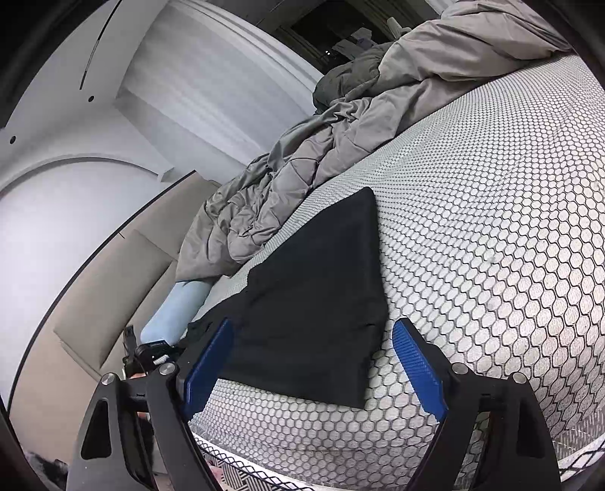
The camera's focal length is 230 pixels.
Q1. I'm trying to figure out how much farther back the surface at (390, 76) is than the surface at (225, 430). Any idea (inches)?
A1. 8.3

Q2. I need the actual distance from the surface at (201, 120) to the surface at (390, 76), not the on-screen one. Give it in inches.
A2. 88.5

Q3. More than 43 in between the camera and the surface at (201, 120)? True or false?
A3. True.

